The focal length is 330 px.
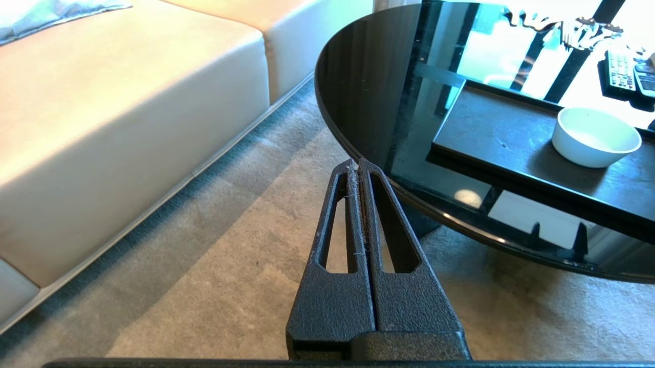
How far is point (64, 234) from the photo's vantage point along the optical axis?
0.676 metres

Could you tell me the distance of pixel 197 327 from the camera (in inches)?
31.08

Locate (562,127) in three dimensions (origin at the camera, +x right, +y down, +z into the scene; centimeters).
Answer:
(37.7, -10.3, 53.4)

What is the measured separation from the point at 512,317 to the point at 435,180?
1.751 ft

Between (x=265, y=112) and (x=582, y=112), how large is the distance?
905 mm

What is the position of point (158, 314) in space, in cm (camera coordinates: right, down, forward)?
(-41.0, 29.8, 80.9)

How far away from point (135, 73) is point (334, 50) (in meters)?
0.456

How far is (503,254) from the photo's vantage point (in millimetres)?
938

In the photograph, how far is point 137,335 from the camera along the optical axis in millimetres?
776

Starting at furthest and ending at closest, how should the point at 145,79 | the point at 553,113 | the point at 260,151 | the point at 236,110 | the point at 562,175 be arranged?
the point at 260,151 > the point at 236,110 > the point at 145,79 > the point at 553,113 > the point at 562,175

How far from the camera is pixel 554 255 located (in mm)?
431

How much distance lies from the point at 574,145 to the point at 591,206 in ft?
0.338

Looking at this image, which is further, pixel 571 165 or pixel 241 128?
pixel 241 128

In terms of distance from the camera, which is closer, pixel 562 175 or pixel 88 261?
pixel 562 175

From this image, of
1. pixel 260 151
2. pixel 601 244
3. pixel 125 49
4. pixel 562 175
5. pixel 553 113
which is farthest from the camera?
pixel 260 151

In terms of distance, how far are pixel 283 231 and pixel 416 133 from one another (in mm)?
533

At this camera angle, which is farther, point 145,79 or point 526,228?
point 145,79

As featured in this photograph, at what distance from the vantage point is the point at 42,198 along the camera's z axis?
603 mm

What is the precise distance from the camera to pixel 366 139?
577 mm

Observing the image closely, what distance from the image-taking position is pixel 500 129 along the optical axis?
0.602m

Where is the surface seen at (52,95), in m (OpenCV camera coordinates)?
(-0.557, -0.194, 0.674)

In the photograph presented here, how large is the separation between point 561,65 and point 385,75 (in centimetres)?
44.0

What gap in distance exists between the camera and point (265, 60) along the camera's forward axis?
1030 millimetres
